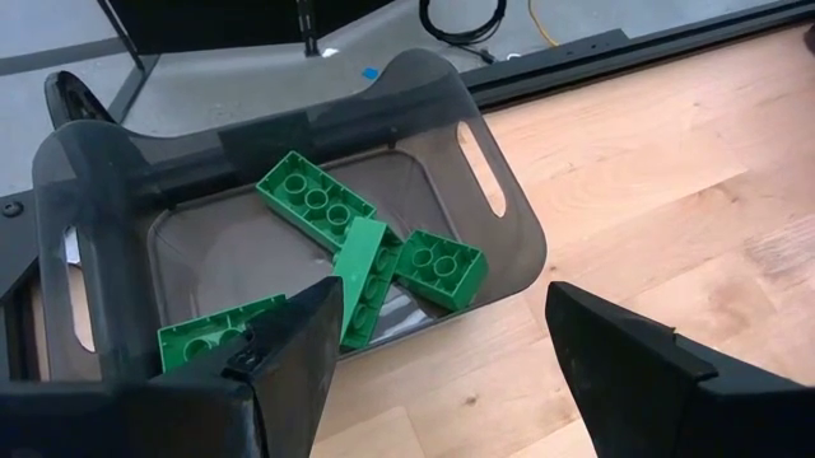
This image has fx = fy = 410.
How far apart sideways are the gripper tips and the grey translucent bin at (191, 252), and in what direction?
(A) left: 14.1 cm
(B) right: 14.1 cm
A
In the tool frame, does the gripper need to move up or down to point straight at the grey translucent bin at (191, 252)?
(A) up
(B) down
B
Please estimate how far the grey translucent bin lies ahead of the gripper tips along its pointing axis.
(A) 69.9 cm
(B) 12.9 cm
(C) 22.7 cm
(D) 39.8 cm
B
